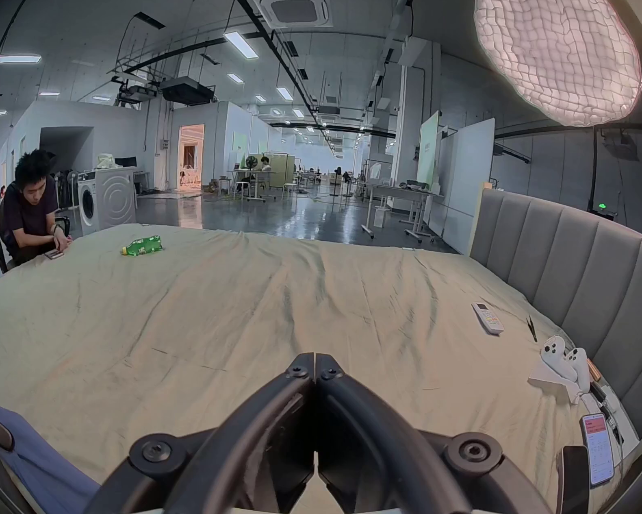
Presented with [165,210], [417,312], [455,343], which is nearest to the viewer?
[455,343]

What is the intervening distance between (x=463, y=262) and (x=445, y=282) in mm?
309

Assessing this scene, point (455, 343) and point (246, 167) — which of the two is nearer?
point (455, 343)

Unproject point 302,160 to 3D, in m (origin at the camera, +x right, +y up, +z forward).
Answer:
(-0.561, 3.023, 6.853)

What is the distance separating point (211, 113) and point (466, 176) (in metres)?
7.153

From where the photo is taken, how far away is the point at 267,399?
66 millimetres

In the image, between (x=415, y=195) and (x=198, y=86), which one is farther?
(x=198, y=86)

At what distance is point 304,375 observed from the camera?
0.080 m

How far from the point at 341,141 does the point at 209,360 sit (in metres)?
7.454

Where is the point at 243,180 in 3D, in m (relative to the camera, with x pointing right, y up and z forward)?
(-2.108, 2.083, 5.863)

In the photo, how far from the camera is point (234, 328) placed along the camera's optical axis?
41.2cm

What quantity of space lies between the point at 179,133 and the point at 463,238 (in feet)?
26.807

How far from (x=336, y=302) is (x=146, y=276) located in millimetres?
540

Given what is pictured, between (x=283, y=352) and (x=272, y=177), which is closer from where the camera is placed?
(x=283, y=352)

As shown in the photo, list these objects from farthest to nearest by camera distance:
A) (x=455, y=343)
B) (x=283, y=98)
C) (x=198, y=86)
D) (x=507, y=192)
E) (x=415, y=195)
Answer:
(x=283, y=98) > (x=198, y=86) > (x=415, y=195) > (x=507, y=192) > (x=455, y=343)

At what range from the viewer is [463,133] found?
103.93 inches

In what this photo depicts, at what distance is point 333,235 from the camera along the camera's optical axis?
10.485ft

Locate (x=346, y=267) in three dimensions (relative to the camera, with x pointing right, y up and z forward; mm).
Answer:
(84, -36, 759)

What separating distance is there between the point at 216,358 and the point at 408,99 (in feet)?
21.633

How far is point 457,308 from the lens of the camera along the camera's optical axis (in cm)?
55.4

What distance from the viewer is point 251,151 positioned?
691.8 centimetres

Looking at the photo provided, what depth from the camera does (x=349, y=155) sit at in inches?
267.61

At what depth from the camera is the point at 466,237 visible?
255.9cm
